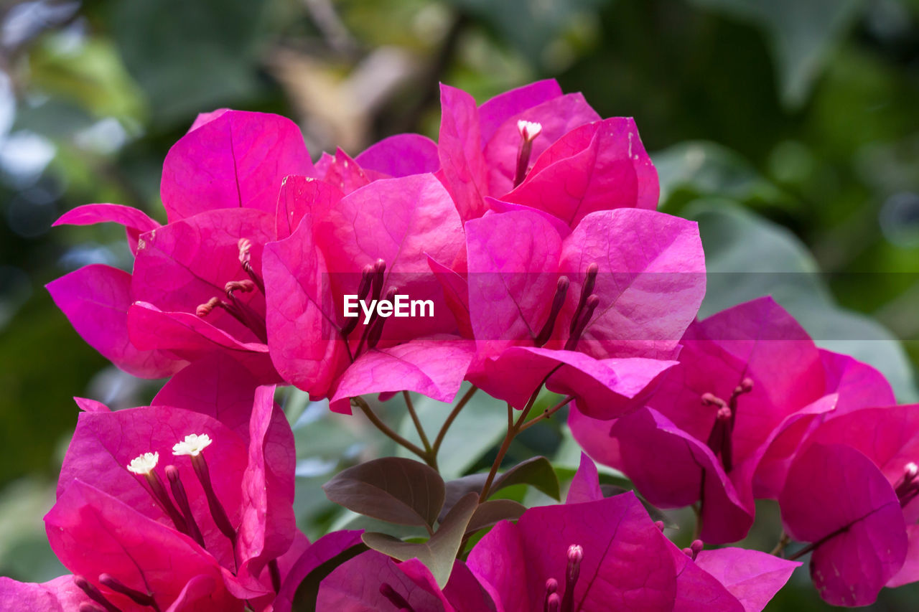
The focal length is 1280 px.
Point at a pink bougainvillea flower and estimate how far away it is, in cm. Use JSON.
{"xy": [718, 415], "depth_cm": 21.4}
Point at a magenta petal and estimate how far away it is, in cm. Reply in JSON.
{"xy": [268, 486], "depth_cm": 19.0}
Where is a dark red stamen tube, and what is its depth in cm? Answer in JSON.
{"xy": [213, 498], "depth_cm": 19.0}
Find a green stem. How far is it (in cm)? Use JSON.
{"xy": [389, 430], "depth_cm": 20.5}
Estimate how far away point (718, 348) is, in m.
0.219
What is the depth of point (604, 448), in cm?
22.7
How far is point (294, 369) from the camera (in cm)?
18.7
